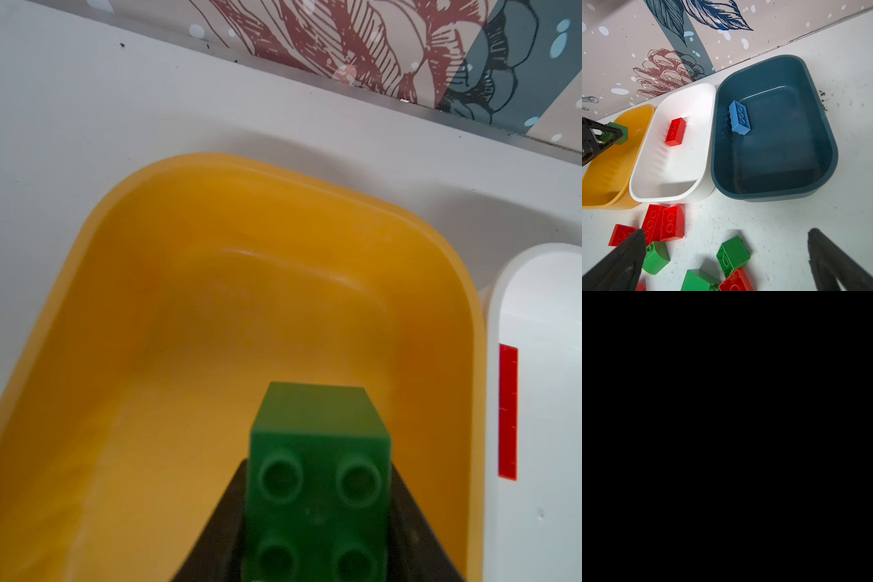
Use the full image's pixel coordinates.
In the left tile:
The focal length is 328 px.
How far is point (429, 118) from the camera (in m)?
0.281
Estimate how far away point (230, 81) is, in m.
0.231
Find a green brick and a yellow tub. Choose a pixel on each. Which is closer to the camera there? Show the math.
Green brick: pixel (319, 433), depth ≈ 7.1 cm
Yellow tub: pixel (90, 262), depth ≈ 12.1 cm
Depths: 7.1 < 12.1
Answer: green brick
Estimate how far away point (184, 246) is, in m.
0.177
